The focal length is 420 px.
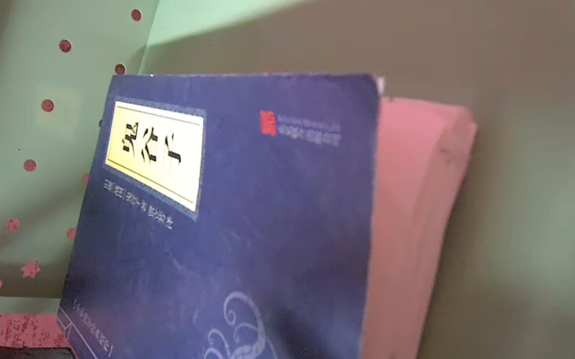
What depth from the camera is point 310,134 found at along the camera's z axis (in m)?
0.095

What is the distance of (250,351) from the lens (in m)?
0.103

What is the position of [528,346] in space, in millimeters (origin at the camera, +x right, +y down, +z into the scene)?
(50, 33, 90)

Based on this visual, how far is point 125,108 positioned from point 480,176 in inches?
5.42

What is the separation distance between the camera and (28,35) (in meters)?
0.194

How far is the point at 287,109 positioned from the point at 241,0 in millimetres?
103

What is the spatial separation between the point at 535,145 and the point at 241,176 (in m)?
0.070

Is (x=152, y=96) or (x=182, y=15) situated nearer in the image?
(x=152, y=96)

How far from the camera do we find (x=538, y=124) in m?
0.097

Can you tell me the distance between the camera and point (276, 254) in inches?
3.92

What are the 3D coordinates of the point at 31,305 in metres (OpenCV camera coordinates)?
(-0.135, 0.062, 0.214)

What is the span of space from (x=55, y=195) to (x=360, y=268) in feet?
0.642

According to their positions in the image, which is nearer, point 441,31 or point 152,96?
point 441,31

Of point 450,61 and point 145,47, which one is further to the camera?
point 145,47

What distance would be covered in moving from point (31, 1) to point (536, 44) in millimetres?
209

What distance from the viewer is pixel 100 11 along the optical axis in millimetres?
216

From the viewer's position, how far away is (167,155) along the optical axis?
0.143m

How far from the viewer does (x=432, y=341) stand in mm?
102

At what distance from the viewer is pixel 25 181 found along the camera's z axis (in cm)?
20.7

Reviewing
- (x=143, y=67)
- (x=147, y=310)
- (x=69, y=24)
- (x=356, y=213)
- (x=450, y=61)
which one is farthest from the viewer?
(x=143, y=67)

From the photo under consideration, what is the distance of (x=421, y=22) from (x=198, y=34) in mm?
119

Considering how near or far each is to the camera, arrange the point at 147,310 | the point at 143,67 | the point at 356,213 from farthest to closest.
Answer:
the point at 143,67, the point at 147,310, the point at 356,213

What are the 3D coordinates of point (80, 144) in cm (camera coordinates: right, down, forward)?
(-11.4, -1.8, 22.4)
